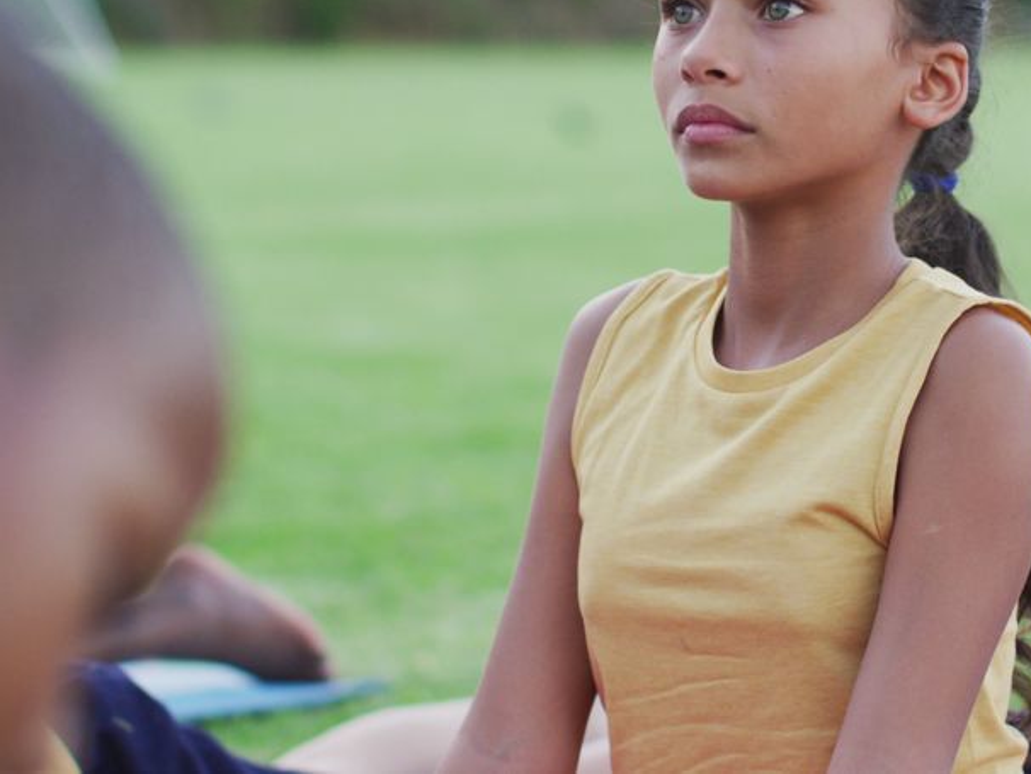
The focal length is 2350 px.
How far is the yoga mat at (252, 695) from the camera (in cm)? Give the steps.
Endpoints: (135, 683), (385, 683)
Real span ≈ 37.1 cm
Span in pixels = 385 − 135 = 250 px
Distance from the camera = focal length × real span / span in pixels = 2350 × 37.1 / 250 = 348.7 cm
